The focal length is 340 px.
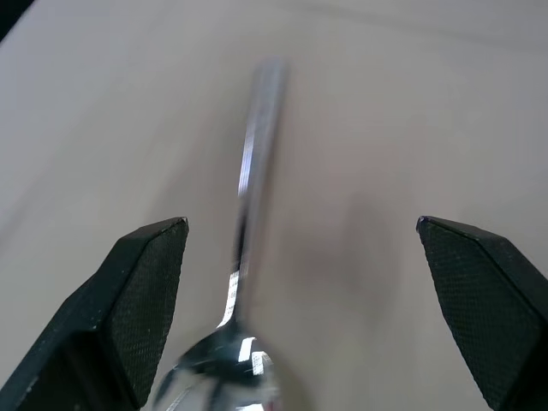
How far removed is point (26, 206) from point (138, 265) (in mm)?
120

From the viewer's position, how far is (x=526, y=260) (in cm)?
6.9

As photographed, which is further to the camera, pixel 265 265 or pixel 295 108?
pixel 295 108

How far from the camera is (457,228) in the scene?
0.274 ft

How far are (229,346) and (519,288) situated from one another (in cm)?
8.7

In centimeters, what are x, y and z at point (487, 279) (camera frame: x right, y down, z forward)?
(4.4, 1.5, 6.8)

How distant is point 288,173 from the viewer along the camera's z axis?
0.465 feet

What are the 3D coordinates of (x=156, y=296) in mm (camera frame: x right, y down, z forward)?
(-26, 20, 76)

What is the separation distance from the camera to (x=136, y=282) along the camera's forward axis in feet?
0.216

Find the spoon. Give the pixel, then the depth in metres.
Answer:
(248, 197), 0.139 metres

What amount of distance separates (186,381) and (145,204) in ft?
0.235

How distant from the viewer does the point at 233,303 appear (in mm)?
121

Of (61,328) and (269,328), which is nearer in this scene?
(61,328)

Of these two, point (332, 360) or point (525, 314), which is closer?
point (525, 314)

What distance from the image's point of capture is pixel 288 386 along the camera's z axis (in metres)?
0.109

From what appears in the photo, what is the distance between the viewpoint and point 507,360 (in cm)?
6.3

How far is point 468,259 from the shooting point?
2.95 inches

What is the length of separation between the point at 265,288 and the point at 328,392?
0.128 ft
